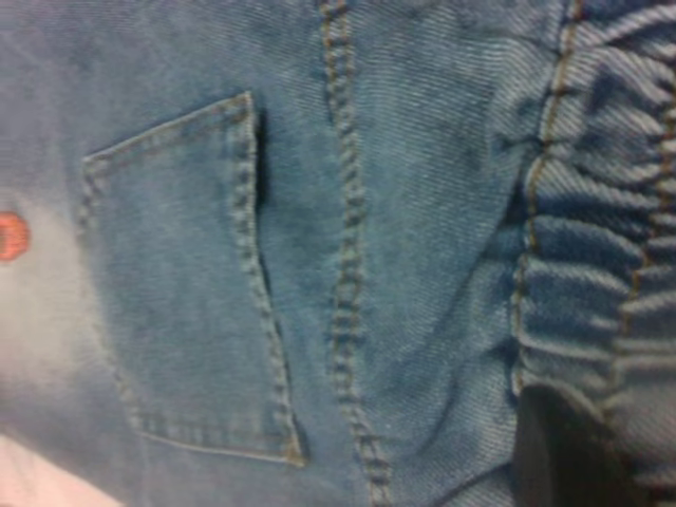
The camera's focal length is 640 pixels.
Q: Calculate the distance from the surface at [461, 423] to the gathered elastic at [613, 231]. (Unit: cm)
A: 5.2 cm.
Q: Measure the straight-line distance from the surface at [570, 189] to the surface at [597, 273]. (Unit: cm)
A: 1.5 cm.
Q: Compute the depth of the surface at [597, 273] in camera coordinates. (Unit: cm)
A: 11.2 cm.
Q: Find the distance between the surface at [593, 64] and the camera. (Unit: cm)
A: 10.6 cm.
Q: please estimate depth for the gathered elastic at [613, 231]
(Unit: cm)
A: 10.9 cm.
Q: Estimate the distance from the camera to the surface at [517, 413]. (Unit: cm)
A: 12.2 cm.
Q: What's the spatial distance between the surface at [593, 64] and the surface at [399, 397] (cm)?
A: 7.8 cm.
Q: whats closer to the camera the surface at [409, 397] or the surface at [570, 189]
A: The surface at [570, 189].
